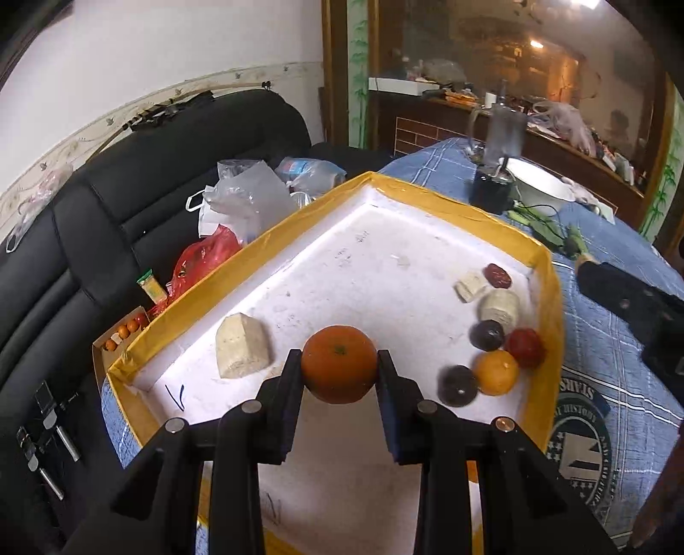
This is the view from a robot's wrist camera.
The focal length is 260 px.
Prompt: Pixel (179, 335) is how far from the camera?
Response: Around 152 millimetres.

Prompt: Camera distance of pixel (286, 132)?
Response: Around 952 millimetres.

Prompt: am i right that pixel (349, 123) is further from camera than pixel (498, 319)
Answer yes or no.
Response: yes

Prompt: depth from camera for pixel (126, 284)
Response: The camera is 579 millimetres from pixel (126, 284).

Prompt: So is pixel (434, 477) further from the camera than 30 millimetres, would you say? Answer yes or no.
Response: yes

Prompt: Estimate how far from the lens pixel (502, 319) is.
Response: Maybe 173 millimetres.

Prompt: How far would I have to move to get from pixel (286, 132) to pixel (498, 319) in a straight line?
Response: Approximately 1087 millimetres.

